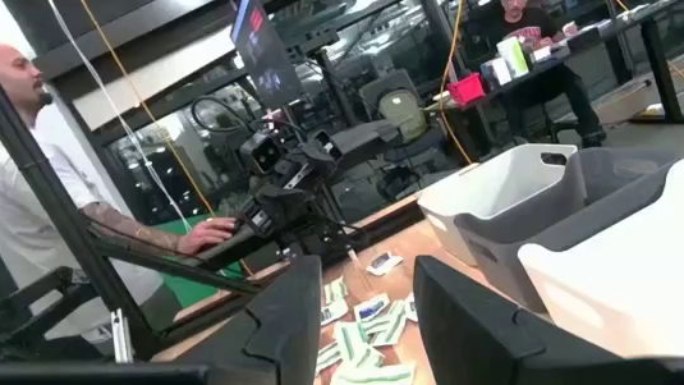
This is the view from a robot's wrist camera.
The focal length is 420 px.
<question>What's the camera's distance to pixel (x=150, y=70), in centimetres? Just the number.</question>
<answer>302.0</answer>
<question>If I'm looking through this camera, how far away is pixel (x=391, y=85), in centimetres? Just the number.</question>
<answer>329.6</answer>
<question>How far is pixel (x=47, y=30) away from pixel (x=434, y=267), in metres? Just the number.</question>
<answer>3.528</answer>
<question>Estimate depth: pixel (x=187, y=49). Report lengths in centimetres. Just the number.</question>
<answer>310.3</answer>
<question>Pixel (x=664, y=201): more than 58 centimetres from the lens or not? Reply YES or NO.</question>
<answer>NO.</answer>
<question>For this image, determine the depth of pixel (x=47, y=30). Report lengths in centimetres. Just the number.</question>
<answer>277.5</answer>
